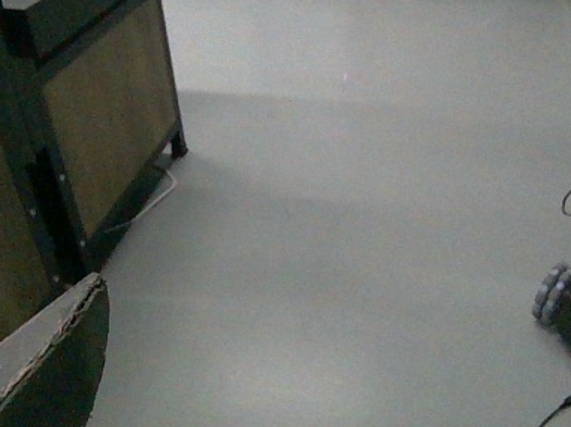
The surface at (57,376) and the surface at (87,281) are 1.8 centimeters apart.
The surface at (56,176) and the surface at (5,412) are 118.9 centimeters apart.
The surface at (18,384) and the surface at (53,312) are 1.5 centimeters apart.
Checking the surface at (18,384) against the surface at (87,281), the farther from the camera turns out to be the surface at (87,281).
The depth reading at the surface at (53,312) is 8.9 centimeters.
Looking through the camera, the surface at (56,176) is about 118.2 centimeters away.
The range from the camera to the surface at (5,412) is 7.4 centimeters.
